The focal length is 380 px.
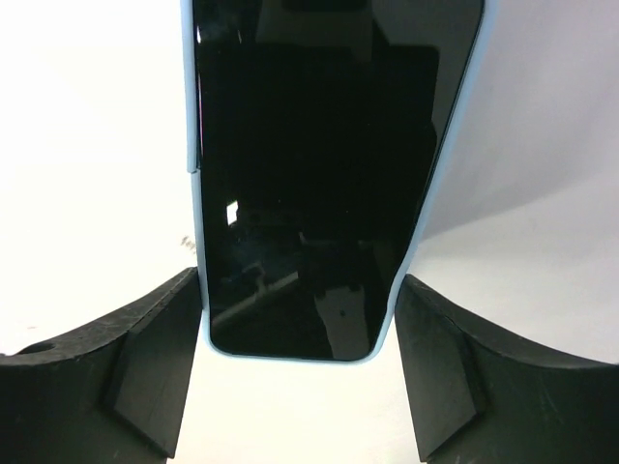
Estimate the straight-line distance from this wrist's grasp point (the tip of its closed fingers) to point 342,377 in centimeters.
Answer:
12.0

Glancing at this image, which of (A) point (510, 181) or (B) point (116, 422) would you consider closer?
(B) point (116, 422)

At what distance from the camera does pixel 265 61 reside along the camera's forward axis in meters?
0.095

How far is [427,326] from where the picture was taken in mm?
107

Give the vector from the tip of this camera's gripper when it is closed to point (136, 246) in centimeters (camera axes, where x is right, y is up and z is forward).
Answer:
(-8.0, 1.1, 3.5)

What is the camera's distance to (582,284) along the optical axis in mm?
170

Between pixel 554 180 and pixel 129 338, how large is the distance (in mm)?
148

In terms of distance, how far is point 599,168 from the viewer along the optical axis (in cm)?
13.4

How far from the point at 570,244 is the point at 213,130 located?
0.487ft

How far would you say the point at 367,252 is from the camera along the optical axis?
125mm

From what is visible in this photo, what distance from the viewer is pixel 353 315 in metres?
0.139

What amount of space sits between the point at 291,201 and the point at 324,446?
0.273 meters

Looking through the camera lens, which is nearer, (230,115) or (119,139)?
(230,115)

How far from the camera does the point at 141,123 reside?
0.141 meters

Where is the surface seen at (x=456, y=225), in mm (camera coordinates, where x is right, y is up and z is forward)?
(61, 2, 157)

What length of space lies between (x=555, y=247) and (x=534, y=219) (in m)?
0.020

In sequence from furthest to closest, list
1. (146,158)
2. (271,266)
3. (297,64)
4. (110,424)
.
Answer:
1. (146,158)
2. (271,266)
3. (297,64)
4. (110,424)

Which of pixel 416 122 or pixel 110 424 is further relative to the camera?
pixel 416 122

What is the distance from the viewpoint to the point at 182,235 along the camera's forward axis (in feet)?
0.577

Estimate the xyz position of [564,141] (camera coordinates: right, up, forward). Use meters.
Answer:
(0.088, 0.031, 0.129)

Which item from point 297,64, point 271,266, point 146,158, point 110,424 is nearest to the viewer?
point 110,424

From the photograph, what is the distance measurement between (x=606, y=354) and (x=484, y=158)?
0.147m

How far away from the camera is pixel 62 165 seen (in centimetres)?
15.7

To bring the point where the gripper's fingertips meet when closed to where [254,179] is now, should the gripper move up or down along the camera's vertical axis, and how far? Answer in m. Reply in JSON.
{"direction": "up", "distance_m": 0.034}

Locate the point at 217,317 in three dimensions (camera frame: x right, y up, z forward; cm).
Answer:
(-3.4, -3.2, 14.1)

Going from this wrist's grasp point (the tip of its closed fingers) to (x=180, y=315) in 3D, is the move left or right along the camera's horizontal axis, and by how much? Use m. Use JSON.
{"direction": "left", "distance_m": 0.036}
